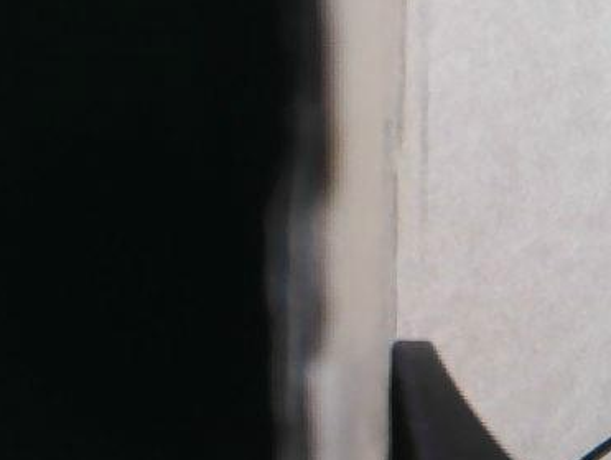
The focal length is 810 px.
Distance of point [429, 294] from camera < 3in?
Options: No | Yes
No
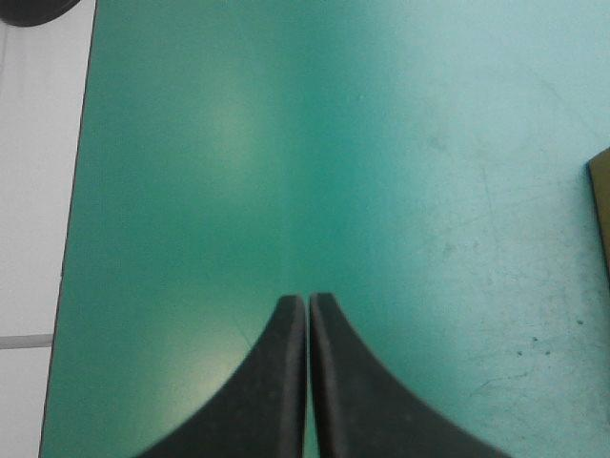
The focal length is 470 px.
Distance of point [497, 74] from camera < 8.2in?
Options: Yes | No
No
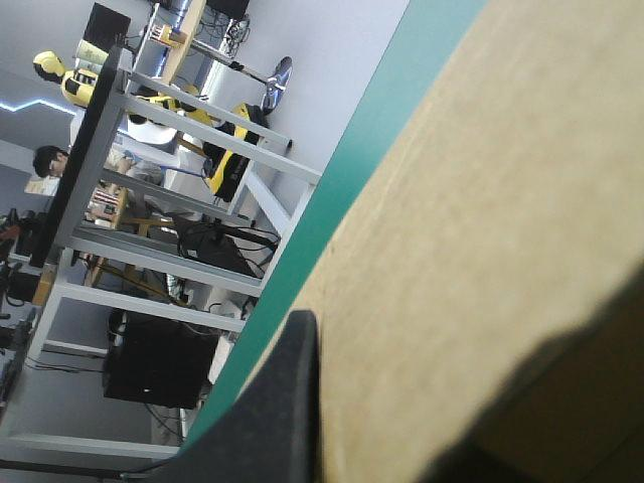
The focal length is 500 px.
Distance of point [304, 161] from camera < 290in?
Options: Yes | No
Yes
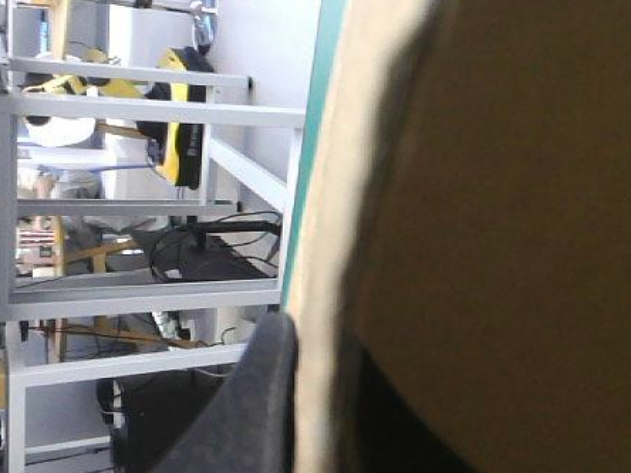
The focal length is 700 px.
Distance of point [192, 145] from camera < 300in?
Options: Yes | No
Yes
